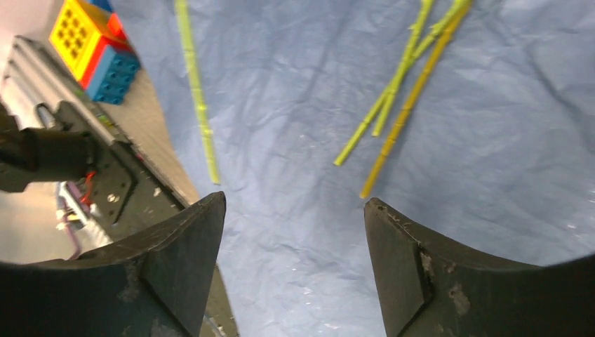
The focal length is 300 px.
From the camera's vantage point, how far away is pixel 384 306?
4.58 inches

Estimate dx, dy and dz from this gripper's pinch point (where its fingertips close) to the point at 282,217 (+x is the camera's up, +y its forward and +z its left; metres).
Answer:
(-0.023, 0.104, 0.011)

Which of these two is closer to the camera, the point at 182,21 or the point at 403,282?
the point at 403,282

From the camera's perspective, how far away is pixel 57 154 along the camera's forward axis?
33.9 cm

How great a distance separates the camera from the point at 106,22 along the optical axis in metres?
0.359

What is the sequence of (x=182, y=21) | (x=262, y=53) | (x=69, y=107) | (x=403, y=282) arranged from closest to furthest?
(x=403, y=282) < (x=262, y=53) < (x=182, y=21) < (x=69, y=107)

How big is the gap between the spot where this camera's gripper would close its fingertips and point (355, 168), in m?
0.089

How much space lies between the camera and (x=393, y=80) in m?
0.206

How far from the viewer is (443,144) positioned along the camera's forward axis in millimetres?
196

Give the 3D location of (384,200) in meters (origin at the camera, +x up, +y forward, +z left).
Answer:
(-0.022, 0.214, -0.060)

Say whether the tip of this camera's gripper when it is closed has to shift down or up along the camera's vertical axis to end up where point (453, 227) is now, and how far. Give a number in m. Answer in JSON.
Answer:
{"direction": "down", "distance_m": 0.020}

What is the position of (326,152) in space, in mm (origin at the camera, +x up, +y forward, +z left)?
(13, 235, -21)

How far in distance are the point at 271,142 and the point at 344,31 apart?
10.3 cm

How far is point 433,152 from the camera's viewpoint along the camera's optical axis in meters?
0.199

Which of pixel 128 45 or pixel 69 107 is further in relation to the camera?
pixel 69 107

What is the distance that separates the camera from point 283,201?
0.253 m

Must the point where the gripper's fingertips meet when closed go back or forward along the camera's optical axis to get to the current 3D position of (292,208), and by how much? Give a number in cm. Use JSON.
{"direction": "forward", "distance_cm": 9.9}

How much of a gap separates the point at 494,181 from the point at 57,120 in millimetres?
513

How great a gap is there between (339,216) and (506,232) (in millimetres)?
106

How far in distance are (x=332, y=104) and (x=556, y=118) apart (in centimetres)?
13.5

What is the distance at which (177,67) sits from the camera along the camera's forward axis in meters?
0.287

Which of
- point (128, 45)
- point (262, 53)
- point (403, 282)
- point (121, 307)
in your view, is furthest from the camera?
point (128, 45)

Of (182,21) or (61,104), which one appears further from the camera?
(61,104)

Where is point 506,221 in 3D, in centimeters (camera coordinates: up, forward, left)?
(-3.1, 17.8, -12.3)

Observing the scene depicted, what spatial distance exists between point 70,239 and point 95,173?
0.385 feet

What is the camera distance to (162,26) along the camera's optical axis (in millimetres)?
286

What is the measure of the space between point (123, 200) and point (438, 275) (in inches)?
14.34
